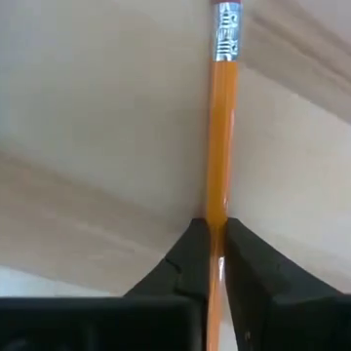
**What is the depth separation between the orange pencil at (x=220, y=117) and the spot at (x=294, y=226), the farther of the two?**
about 23 millimetres

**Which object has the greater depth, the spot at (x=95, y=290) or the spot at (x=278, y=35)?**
the spot at (x=95, y=290)

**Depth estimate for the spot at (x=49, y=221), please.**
about 102 millimetres

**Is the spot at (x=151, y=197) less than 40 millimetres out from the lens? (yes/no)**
no

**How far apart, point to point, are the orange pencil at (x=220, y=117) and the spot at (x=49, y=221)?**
about 63 millimetres

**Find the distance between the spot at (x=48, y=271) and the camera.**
about 108 millimetres

